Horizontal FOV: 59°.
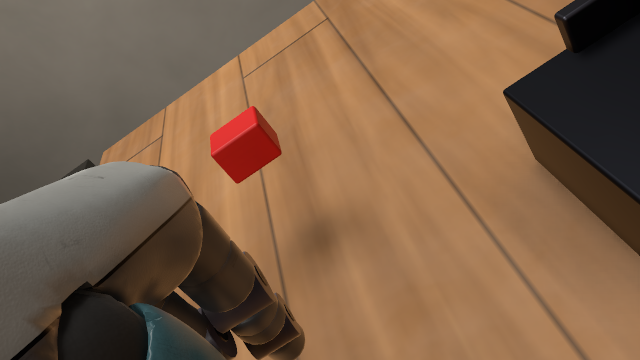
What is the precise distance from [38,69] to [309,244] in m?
2.009

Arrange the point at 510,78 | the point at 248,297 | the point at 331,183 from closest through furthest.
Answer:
the point at 248,297 < the point at 510,78 < the point at 331,183

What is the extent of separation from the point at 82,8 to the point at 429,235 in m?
1.983

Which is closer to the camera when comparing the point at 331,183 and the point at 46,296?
the point at 46,296

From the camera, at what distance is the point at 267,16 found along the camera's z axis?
82.78 inches

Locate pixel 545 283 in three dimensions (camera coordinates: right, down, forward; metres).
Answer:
(0.099, 0.046, 0.250)

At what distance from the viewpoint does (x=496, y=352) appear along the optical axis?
0.240 metres

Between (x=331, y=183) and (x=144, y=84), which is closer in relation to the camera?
(x=331, y=183)

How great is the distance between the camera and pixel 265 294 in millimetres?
197

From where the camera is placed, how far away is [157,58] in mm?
2106

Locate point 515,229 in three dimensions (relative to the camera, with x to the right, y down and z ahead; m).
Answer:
(0.096, 0.024, 0.281)

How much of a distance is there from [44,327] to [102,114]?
88.64 inches

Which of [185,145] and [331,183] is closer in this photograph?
[331,183]

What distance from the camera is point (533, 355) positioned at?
0.230 meters

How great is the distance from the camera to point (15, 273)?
85mm

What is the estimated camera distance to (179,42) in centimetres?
209.1

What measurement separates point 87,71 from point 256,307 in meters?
2.106

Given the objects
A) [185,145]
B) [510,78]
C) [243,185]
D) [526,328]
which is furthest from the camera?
[185,145]

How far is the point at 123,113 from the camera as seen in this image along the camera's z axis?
2187 millimetres

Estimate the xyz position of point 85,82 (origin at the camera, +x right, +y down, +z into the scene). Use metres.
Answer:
(-0.867, -0.360, 2.101)

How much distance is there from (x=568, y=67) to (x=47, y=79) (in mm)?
2143

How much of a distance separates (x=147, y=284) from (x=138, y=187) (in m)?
0.024

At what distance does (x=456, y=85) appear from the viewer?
40.1 cm
